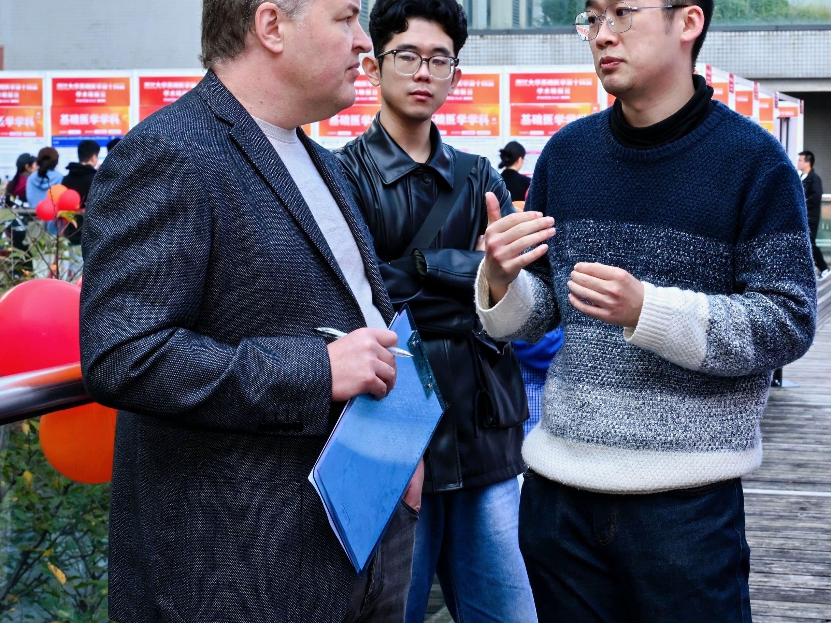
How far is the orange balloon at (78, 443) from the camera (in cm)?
268.2
